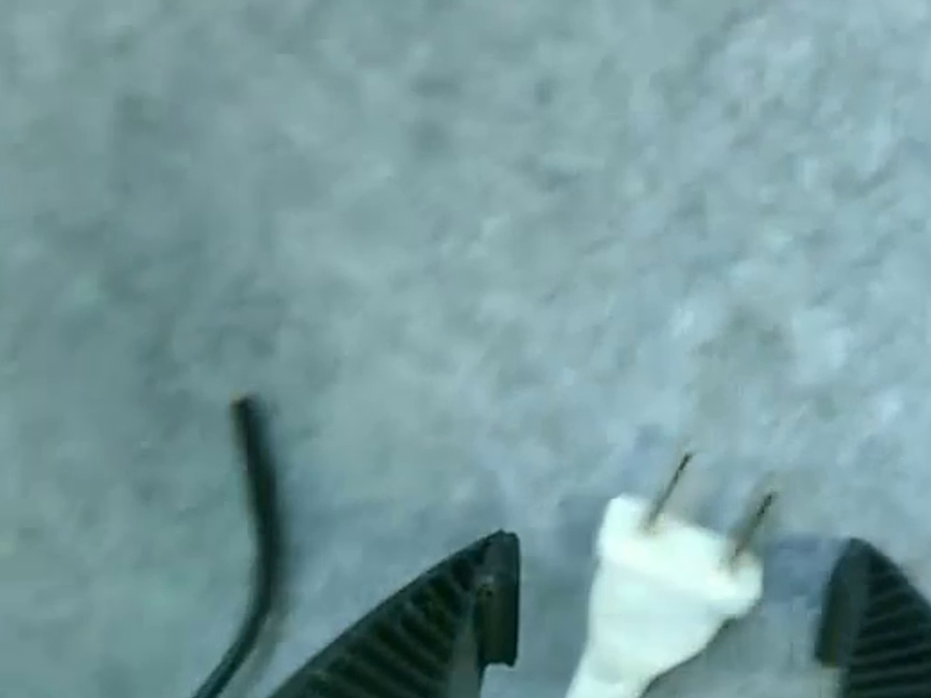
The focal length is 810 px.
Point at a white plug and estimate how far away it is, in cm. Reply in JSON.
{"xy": [657, 607], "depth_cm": 11.8}
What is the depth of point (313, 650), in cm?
13.9
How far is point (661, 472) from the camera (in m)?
0.12
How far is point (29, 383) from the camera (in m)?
0.14
